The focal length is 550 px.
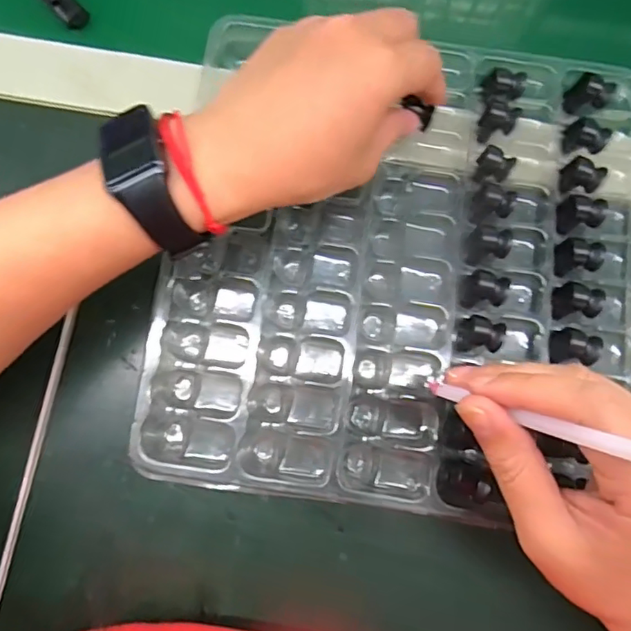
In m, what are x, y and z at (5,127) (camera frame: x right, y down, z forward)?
(-0.235, -0.142, 0.413)

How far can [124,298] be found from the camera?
31.1 centimetres

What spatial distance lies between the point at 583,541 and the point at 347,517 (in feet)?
0.409

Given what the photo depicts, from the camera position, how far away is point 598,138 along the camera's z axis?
0.960 feet

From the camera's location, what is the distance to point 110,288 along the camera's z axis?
1.013 ft

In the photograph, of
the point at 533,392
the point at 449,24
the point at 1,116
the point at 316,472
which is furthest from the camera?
the point at 449,24

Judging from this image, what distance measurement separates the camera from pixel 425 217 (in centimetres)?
29.9

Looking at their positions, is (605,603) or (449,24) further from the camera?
(449,24)

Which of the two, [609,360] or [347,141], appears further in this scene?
[609,360]

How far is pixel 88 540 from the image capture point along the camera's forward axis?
0.296 m

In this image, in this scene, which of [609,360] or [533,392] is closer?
[533,392]

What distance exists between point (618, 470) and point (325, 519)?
15.3 cm

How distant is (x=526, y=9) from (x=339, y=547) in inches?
20.79

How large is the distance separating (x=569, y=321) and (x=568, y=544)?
0.125 metres

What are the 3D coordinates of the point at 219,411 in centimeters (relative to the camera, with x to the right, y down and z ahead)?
(-5.0, 5.0, 28.9)

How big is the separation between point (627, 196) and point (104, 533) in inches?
13.15

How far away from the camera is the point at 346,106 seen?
0.719ft

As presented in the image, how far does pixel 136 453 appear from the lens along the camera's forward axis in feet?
0.890

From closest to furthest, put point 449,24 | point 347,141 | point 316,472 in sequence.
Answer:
point 347,141, point 316,472, point 449,24

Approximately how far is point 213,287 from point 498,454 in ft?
0.555

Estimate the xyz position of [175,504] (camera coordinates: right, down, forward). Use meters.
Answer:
(-0.074, 0.099, 0.297)

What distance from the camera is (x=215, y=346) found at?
0.295 m

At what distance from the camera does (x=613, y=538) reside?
0.193 m
